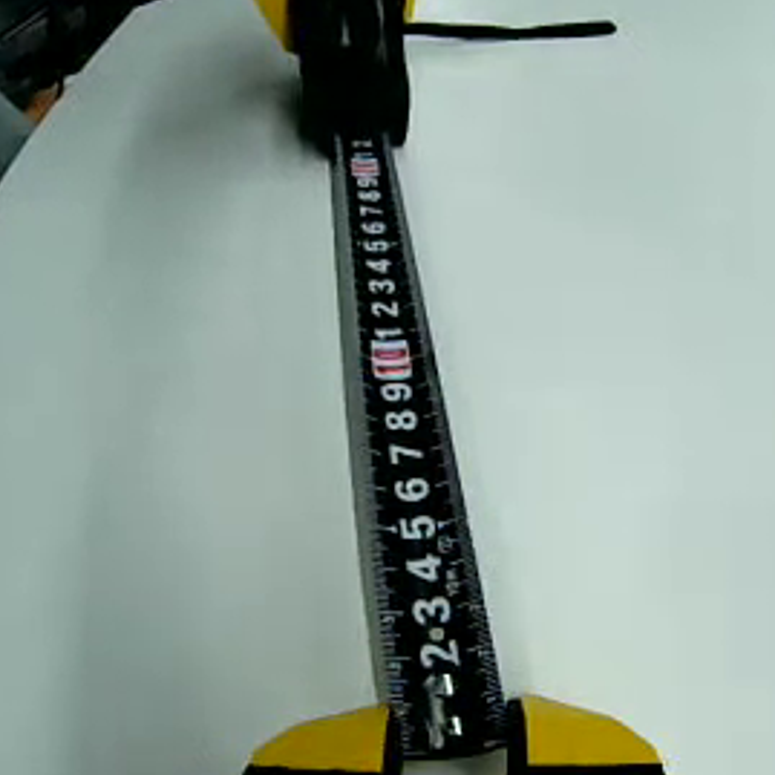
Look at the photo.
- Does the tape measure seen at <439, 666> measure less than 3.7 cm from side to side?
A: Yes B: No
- A
